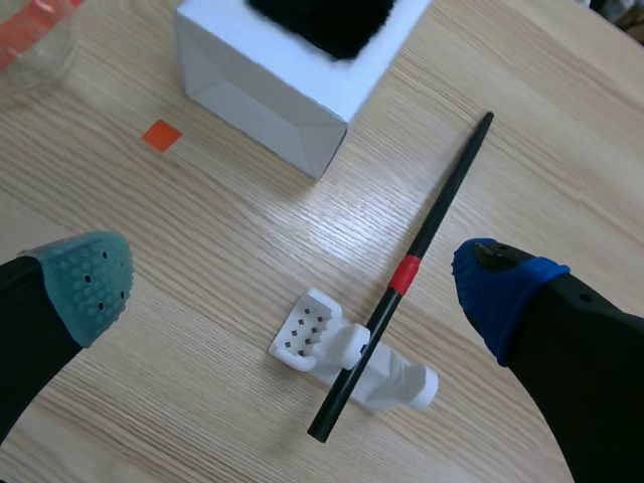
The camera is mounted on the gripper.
> camera to the black charging rod at pixel (432,226) distance pls
Answer in inches.
11.0 in.
> The small white stand at pixel (352,363) — depth in inches?
8.5 in.
> Estimate how far from the lens point (502,345) is. Answer in inches.
3.6 in.
